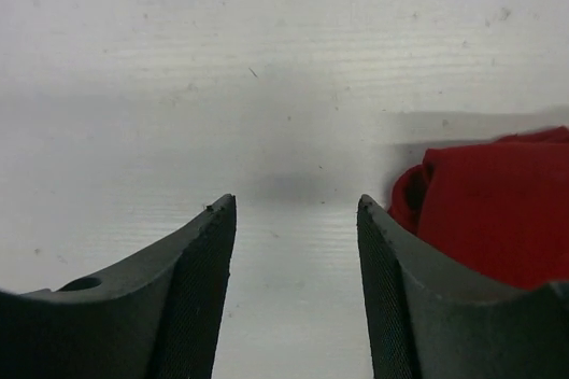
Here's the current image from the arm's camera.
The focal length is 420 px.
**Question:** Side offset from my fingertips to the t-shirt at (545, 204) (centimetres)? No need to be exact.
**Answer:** right 11 centimetres

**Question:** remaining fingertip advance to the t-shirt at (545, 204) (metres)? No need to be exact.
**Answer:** about 0.02 metres

